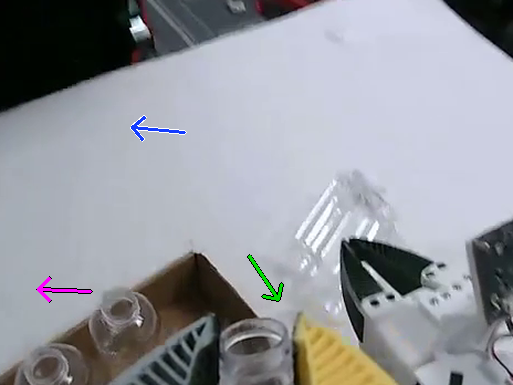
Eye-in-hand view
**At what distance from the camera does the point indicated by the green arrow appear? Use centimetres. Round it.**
43cm

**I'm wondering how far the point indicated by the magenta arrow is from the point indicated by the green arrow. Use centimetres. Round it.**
20cm

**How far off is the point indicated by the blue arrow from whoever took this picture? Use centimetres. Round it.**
54cm

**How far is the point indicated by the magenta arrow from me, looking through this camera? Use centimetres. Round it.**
43cm

